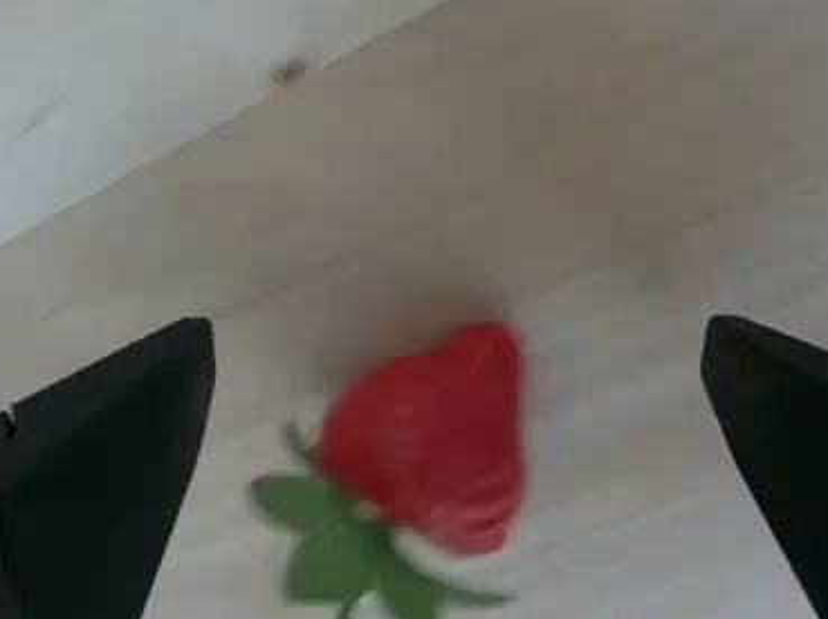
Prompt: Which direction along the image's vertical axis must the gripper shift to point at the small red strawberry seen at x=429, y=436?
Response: The gripper, to aim squarely at the small red strawberry seen at x=429, y=436, must move in the image down.

